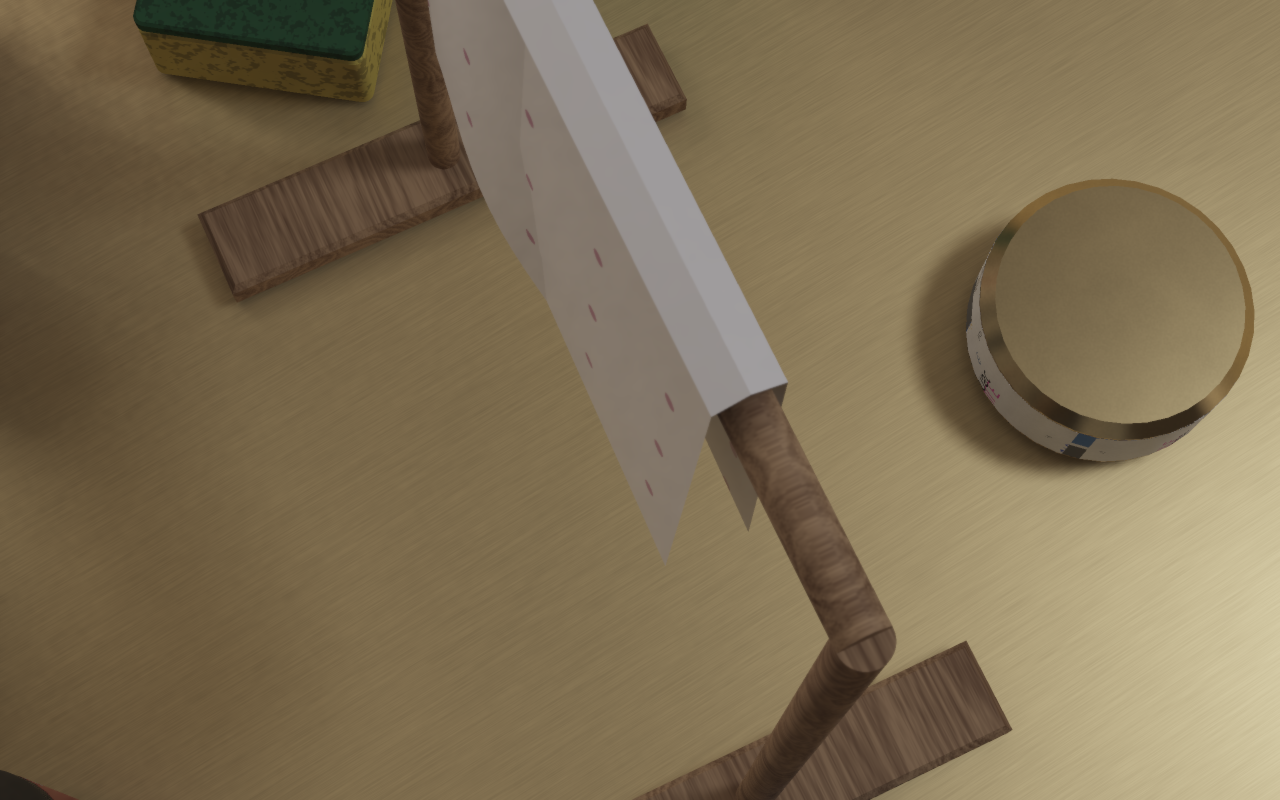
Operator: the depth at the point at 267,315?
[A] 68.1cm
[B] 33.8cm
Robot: [A]
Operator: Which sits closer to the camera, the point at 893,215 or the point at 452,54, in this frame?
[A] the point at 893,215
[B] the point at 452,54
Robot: [B]
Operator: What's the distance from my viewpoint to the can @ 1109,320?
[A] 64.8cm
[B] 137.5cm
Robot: [A]
